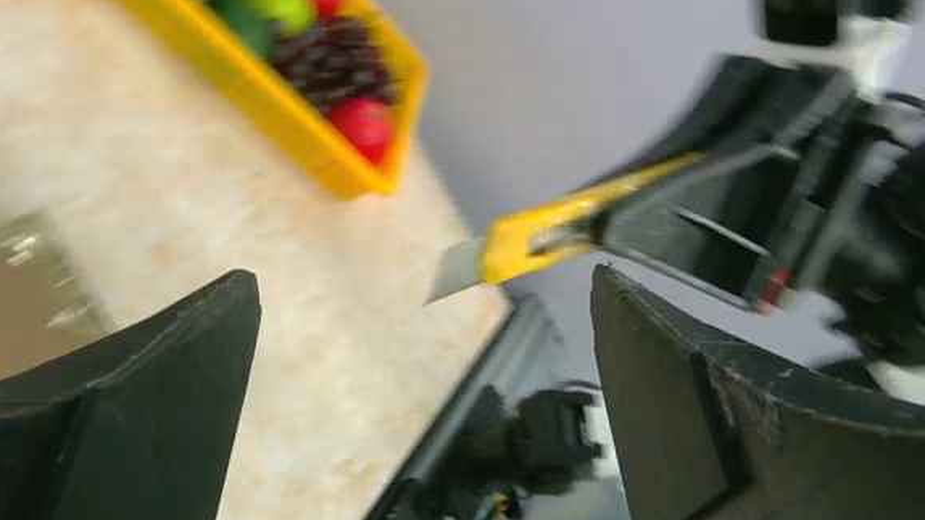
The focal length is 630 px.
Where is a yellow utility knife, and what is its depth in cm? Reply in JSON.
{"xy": [526, 242], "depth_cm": 21.3}
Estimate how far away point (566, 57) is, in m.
0.794
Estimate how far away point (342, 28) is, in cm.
65.1
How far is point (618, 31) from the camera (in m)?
0.757
